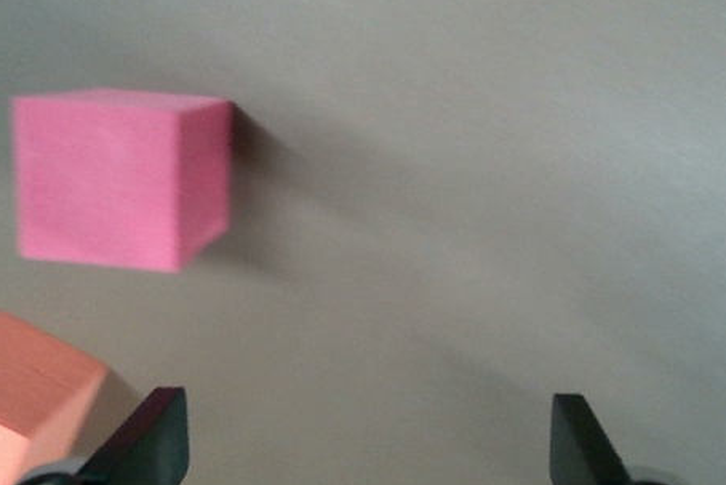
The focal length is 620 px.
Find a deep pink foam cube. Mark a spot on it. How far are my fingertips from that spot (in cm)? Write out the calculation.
Where the fingertips would meet: at (370, 425), depth ≈ 16.4 cm
Deep pink foam cube: at (122, 168), depth ≈ 22.2 cm
Forward = object depth − fingertip depth = 22.2 − 16.4 = 5.8 cm
Right of the fingertips ≈ -9.3 cm
Down from the fingertips ≈ -7.0 cm
Straight-line distance = √(forward² + right² + down²) = √(5.8² + (-9.3)² + (-7.0)²) = 13.0 cm
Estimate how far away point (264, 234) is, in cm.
28.6
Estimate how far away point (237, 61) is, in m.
0.27
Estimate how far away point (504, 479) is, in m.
0.31
